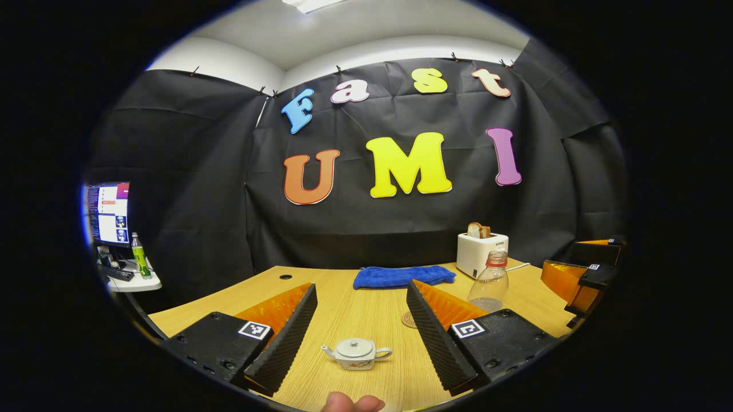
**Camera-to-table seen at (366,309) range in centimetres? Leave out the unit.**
39.3

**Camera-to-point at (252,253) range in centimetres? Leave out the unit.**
81.4

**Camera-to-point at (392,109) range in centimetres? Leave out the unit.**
73.6

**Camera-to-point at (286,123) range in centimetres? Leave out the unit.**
90.4

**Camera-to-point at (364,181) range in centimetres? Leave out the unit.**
73.7

